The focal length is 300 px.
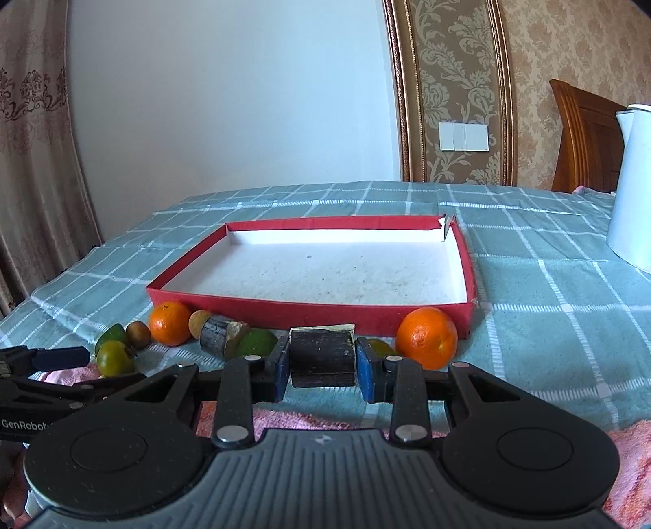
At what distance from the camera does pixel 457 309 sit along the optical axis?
20.6 centimetres

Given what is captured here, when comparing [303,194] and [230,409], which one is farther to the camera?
[303,194]

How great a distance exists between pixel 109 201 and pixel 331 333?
50.62 inches

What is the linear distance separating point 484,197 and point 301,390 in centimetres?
53.7

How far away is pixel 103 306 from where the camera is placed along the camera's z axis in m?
0.33

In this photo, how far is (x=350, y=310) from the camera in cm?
22.8

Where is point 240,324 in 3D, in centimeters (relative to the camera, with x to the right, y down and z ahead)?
(-6.3, 4.0, 22.5)

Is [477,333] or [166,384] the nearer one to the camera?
[166,384]

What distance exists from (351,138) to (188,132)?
56.4 centimetres

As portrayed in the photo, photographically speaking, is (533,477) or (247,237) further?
(247,237)

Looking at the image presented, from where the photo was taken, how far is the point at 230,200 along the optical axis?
736 millimetres

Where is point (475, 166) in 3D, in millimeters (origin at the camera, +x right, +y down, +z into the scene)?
(489, -339, 852)

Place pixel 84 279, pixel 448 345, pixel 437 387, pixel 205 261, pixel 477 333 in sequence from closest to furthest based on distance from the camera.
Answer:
pixel 437 387
pixel 448 345
pixel 477 333
pixel 205 261
pixel 84 279

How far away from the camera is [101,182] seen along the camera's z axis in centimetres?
96.8

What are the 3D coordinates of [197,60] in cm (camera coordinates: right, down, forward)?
(-42.8, -72.2, 79.3)

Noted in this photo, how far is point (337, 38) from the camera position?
754 millimetres

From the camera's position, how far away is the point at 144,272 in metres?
0.41

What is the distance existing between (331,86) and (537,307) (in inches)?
34.60

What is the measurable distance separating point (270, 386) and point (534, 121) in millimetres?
1204

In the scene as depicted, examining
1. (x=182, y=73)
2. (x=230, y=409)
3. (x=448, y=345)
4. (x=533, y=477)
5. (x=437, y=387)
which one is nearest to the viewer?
(x=533, y=477)

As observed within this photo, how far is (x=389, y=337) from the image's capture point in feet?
0.77

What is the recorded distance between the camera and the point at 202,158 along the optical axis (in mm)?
951

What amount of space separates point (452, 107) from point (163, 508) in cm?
100.7
